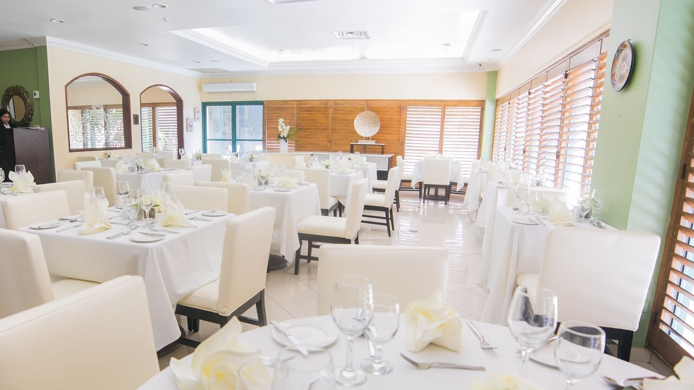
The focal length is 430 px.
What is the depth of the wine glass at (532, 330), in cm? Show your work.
Edge pixels: (524, 286), (524, 375)
Actual size ≈ 20.8 cm
Size in pixels = 375 − 286 = 89 px
Distance = focal length × actual size / size in pixels = 430 × 20.8 / 89 = 100.5 cm
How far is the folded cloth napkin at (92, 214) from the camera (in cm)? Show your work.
Edge pixels: (91, 193), (91, 234)
Actual size ≈ 23.5 cm
Size in pixels = 234 − 193 = 41 px
Distance = focal length × actual size / size in pixels = 430 × 23.5 / 41 = 246.5 cm
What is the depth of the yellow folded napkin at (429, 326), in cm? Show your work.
Edge pixels: (435, 293), (435, 344)
Actual size ≈ 13.6 cm
Size in pixels = 344 − 293 = 51 px
Distance = focal length × actual size / size in pixels = 430 × 13.6 / 51 = 114.7 cm
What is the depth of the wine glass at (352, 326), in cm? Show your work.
Edge pixels: (351, 275), (351, 386)
Actual size ≈ 26.1 cm
Size in pixels = 386 − 275 = 111 px
Distance = focal length × actual size / size in pixels = 430 × 26.1 / 111 = 101.1 cm
